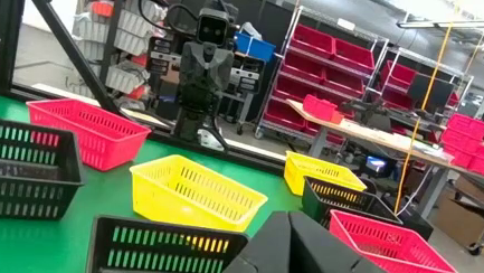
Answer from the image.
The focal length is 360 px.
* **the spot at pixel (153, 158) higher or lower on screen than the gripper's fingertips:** higher
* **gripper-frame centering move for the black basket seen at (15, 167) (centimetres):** 29.6 to the left, 10.1 down
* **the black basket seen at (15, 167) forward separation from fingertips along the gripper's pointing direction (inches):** 12.1
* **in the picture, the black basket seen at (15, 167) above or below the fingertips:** above
